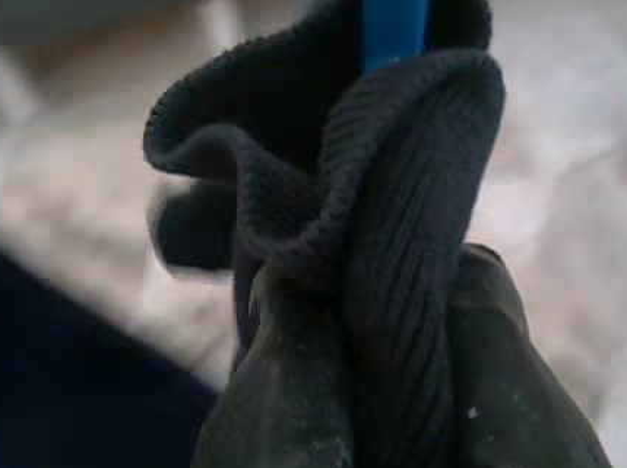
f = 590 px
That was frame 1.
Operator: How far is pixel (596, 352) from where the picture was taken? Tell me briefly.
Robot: About 74.5 centimetres from the camera.
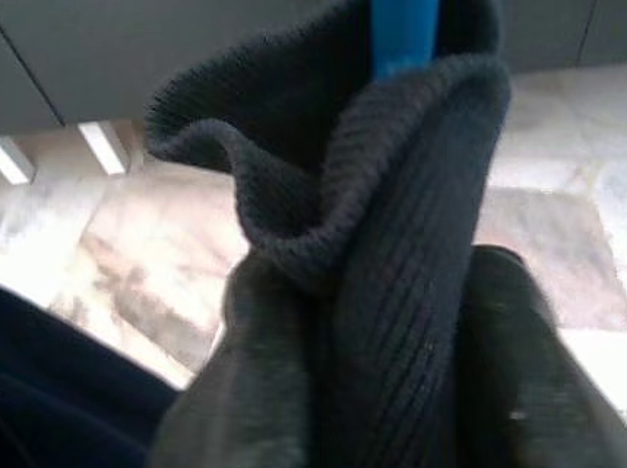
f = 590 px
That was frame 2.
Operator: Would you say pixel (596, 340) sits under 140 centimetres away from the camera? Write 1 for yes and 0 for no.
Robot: 1
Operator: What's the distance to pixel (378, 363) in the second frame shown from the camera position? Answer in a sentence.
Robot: Its depth is about 6.2 centimetres.
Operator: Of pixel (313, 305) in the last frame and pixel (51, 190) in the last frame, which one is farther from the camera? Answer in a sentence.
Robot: The farther one is pixel (51, 190) in the last frame.
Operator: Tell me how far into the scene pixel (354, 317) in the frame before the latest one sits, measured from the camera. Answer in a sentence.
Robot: Pixel (354, 317) in the frame before the latest one sits about 6.4 centimetres away.
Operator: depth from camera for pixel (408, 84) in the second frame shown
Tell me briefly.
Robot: Estimated at 6.6 centimetres.
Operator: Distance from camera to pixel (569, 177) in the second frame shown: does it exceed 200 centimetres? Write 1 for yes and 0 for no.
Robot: 0
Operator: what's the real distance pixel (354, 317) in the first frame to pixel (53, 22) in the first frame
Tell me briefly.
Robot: Looks like 99.6 centimetres.
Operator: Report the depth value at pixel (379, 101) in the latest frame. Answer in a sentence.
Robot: It's 6.9 centimetres away.
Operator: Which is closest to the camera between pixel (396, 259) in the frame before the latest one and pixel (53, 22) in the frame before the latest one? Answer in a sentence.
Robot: Pixel (396, 259) in the frame before the latest one is closest.
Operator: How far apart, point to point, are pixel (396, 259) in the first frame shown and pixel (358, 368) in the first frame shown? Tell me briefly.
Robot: Roughly 1.2 centimetres in a straight line.
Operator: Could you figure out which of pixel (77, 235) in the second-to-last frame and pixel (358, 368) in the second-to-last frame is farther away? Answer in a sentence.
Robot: Pixel (77, 235) in the second-to-last frame is further.
